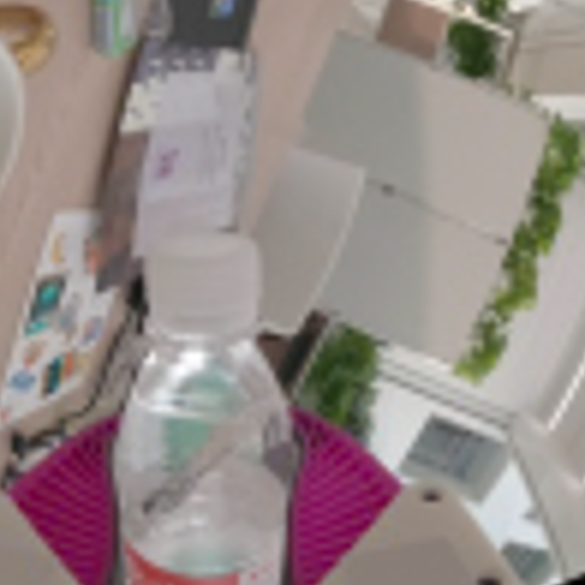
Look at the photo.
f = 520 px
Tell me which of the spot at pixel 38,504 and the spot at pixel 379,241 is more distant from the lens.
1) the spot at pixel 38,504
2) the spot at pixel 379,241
2
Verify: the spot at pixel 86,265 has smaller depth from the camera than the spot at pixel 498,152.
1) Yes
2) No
1
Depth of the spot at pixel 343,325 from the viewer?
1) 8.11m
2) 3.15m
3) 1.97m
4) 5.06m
2
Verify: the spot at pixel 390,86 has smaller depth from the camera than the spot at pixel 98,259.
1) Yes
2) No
2
